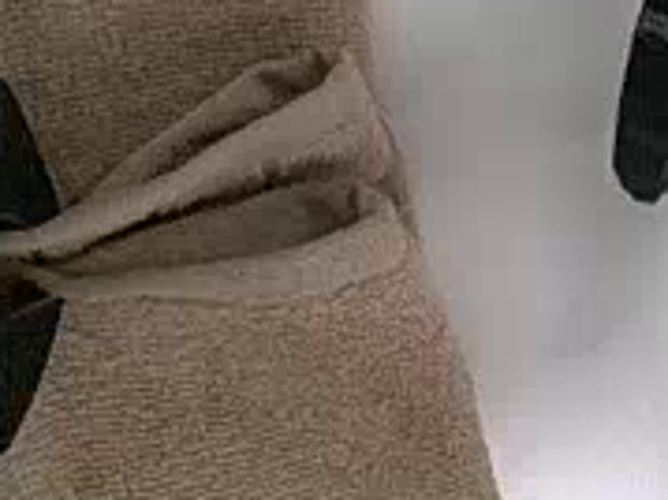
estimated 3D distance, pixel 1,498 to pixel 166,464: 4.2 centimetres.
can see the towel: Yep.
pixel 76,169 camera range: 22.0 centimetres.
